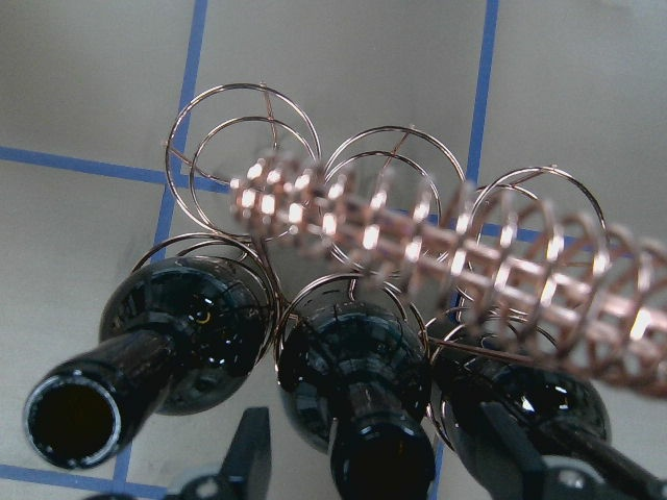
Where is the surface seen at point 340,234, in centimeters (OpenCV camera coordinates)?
(0.0, -0.6, 23.0)

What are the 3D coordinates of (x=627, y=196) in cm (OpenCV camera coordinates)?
(23.7, -4.2, 39.4)

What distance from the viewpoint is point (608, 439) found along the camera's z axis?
20.6 cm

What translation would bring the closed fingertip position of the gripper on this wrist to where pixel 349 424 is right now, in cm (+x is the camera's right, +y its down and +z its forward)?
(-0.8, -1.0, -2.5)

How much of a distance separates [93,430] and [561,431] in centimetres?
16.4

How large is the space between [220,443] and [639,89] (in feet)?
1.458

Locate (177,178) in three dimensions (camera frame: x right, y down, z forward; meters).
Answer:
(-0.127, -0.054, 0.377)

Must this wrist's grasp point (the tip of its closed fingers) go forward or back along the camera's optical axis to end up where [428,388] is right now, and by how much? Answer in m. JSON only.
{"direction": "forward", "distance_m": 0.060}

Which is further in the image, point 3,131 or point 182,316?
point 3,131

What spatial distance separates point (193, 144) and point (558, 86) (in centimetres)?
30.0

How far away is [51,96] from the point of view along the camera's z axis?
14.76 inches

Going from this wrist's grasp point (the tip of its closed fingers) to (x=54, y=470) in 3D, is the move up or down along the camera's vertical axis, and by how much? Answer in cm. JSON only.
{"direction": "down", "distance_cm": 11.0}

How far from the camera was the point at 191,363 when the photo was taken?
0.183m

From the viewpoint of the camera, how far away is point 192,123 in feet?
1.246

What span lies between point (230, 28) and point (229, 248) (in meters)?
0.176

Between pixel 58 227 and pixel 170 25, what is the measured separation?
0.181 m

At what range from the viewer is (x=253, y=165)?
375mm

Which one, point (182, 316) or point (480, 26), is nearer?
point (182, 316)

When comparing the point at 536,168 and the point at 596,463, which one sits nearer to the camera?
the point at 596,463

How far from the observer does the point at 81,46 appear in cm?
37.8

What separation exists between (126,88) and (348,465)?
0.354m

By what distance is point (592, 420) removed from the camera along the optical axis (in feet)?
0.657

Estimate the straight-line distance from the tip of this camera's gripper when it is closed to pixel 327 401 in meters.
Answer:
0.033

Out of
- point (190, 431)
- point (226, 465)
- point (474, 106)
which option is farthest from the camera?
point (474, 106)

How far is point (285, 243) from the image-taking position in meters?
0.378

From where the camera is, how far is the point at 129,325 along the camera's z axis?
18.4 cm

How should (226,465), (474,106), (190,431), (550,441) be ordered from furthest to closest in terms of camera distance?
(474,106)
(190,431)
(550,441)
(226,465)
